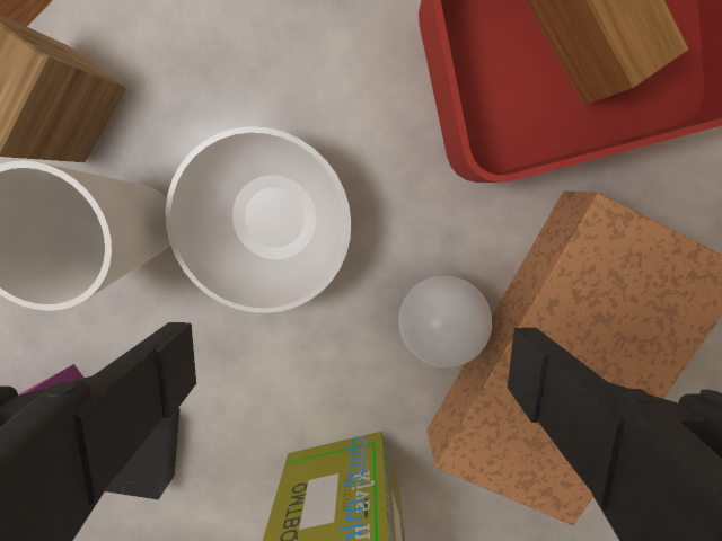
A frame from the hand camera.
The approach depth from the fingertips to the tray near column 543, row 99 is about 15 cm.
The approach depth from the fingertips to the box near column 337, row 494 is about 10 cm.
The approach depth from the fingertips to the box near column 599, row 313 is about 11 cm.
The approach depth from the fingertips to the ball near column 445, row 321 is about 10 cm.
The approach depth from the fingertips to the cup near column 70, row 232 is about 13 cm.
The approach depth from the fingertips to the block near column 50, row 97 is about 11 cm.
